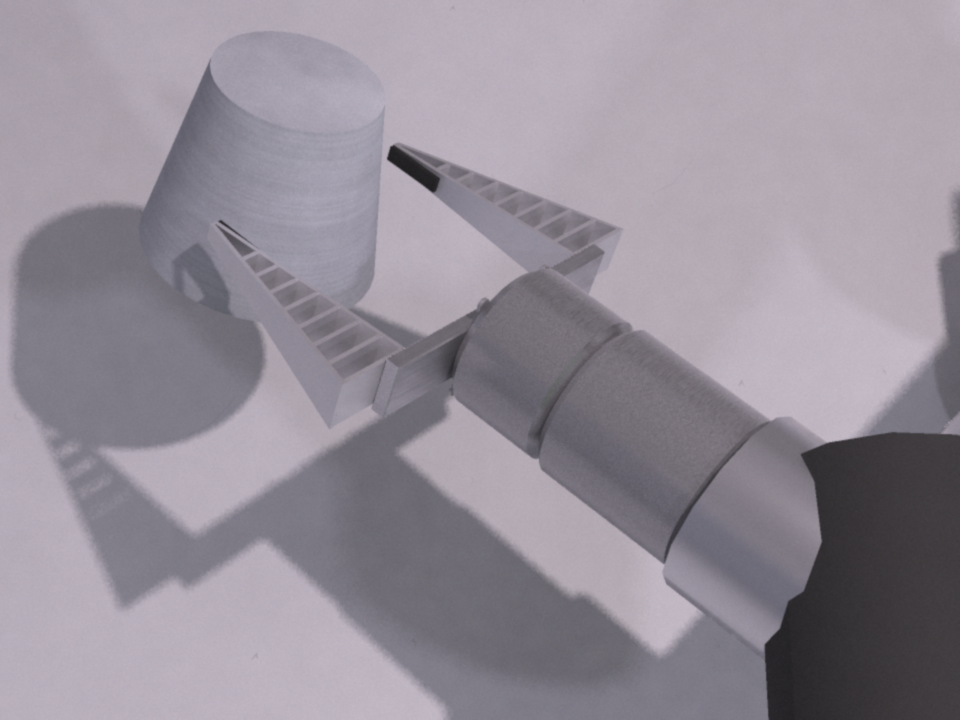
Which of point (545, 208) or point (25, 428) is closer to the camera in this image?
point (545, 208)

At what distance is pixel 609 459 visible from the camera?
1.995 ft

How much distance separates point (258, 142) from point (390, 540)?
8.72 inches

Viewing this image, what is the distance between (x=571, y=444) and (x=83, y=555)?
0.911ft

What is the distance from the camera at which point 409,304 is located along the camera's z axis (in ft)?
2.840

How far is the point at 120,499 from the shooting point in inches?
32.08

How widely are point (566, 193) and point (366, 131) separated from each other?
245mm

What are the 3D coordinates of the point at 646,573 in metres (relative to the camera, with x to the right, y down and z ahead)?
(0.071, 0.091, 0.806)

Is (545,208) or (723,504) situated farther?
(545,208)

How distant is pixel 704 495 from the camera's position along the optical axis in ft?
1.935

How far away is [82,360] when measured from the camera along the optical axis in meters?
0.847

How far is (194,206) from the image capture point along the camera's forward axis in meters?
0.674

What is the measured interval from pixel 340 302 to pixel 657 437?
15.2 cm

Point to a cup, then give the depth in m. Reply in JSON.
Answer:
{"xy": [273, 170], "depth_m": 0.657}

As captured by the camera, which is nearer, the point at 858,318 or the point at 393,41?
the point at 858,318

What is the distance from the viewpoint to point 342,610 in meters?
0.794

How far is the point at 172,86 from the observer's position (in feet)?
3.019

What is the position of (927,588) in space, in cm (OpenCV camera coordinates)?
(13.1, 6.7, 55.6)
